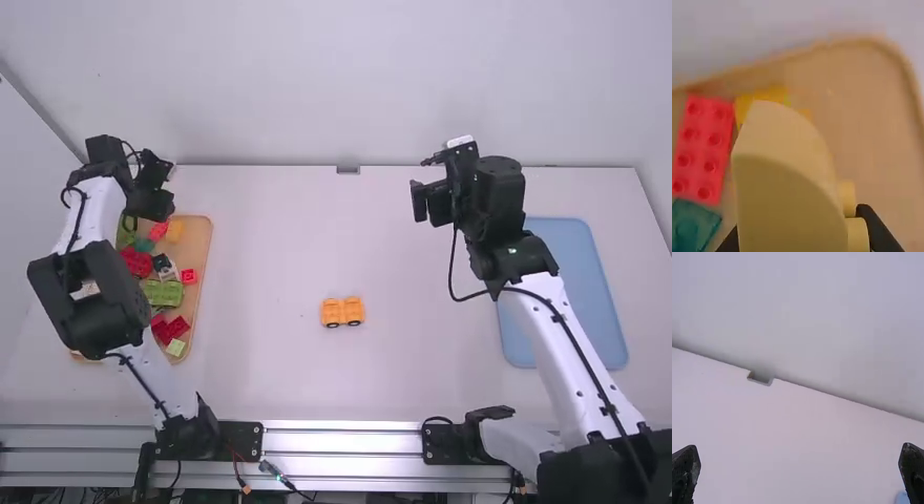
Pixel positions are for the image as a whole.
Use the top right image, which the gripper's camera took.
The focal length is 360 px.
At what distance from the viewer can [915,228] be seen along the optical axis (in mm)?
219

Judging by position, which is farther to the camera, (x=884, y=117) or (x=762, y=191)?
(x=884, y=117)

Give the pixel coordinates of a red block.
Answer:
[702,150]

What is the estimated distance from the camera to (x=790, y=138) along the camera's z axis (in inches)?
2.64

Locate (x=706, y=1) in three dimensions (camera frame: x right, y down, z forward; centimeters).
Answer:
(-5.8, -7.9, 22.2)

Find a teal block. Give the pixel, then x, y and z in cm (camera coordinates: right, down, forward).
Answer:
(684, 233), at (-7.0, 6.5, 22.6)

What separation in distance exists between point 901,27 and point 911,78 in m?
0.032

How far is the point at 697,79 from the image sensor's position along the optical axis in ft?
0.730

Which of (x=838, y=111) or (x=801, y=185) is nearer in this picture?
(x=801, y=185)

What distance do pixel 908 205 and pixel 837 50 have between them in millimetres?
103

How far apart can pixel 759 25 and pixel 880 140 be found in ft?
0.337

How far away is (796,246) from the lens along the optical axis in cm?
6.4

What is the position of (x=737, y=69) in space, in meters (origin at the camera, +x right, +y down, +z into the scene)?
(-0.037, -0.035, 0.218)

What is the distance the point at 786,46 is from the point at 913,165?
0.105 m

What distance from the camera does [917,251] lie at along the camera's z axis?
22.1 cm

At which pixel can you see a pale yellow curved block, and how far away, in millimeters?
(785, 195), 61 millimeters

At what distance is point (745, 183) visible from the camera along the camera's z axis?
0.194 feet

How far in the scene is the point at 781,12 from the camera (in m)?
0.218

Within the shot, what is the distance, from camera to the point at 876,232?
7.7cm
